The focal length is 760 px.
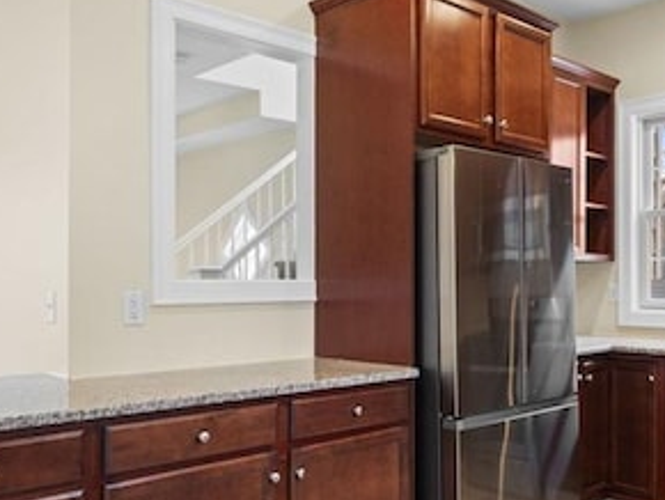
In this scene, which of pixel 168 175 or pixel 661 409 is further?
pixel 661 409

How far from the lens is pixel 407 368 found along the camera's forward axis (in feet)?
9.49

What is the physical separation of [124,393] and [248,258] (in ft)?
10.7

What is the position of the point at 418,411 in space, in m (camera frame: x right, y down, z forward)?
(0.34, 0.63, 2.93)

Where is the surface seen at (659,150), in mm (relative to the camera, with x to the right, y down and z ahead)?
(1999, -606, 4522)

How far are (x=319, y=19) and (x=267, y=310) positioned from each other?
50.9 inches

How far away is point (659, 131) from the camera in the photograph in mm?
4514

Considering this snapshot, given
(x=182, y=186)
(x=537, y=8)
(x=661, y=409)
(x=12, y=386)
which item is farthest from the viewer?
(x=182, y=186)

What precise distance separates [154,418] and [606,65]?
3.70m

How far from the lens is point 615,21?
4.68 metres

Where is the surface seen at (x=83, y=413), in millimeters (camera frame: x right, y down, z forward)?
(-655, 441, 2082)

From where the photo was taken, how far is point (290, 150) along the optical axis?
714 cm

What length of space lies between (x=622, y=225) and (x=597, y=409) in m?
1.25

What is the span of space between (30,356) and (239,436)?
3.41ft

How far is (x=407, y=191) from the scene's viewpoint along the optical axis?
292cm

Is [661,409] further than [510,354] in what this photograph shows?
Yes

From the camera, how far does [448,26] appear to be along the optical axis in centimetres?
304

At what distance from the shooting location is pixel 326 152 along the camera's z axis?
3.34 m

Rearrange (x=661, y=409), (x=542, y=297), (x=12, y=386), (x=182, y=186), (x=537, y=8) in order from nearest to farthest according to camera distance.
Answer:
1. (x=12, y=386)
2. (x=542, y=297)
3. (x=661, y=409)
4. (x=537, y=8)
5. (x=182, y=186)

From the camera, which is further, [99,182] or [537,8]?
[537,8]

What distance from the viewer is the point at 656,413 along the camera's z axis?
3694 mm

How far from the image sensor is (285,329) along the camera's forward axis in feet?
10.8

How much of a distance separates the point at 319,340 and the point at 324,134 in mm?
898
